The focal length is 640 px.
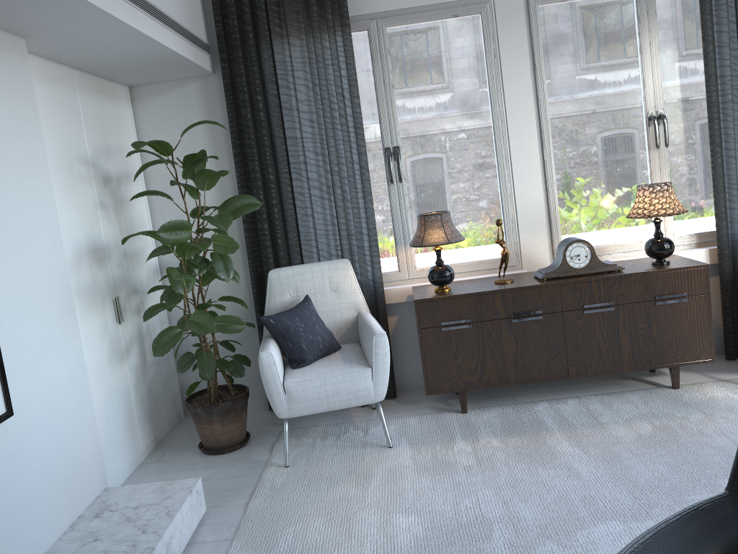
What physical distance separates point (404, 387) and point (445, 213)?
1112 millimetres

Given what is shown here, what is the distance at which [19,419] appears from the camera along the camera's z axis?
2036 millimetres

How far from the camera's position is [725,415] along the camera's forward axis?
2762mm

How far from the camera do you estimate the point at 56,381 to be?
227cm

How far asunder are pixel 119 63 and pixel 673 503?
2873 mm

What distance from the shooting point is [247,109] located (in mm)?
3350

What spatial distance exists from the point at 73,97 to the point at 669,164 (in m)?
3.03

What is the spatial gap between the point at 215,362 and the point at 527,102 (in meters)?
2.11

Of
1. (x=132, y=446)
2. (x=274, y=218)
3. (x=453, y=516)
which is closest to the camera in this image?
(x=453, y=516)

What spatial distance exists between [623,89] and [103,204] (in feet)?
8.98

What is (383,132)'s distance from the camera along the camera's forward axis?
3480 millimetres

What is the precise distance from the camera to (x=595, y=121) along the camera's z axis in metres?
3.46

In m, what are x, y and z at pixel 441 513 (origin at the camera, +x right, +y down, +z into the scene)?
(0.26, 0.93, 2.27)

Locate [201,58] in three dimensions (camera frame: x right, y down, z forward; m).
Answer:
(-0.85, -0.98, 3.25)

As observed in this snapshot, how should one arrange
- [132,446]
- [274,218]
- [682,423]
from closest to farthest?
[682,423], [132,446], [274,218]

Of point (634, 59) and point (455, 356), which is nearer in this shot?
point (455, 356)

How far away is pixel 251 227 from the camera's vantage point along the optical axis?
347 centimetres

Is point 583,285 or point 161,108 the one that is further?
point 161,108

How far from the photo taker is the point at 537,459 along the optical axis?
8.50 feet

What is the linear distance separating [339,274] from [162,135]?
50.0 inches

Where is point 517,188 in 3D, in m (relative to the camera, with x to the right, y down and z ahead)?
(0.81, -0.34, 3.49)

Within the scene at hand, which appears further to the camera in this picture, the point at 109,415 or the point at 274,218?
the point at 274,218

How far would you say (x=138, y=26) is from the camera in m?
2.44
